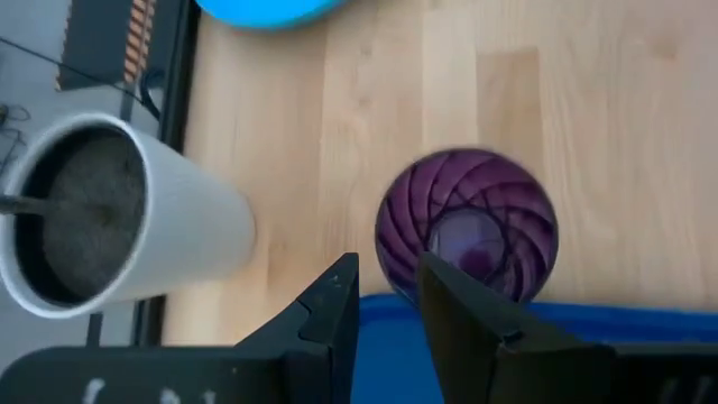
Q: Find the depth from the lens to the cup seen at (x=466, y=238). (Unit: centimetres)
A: About 16.6 cm.
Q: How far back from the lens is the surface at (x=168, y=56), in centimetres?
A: About 36.9 cm.
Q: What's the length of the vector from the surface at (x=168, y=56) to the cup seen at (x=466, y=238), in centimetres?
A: About 36.0 cm.
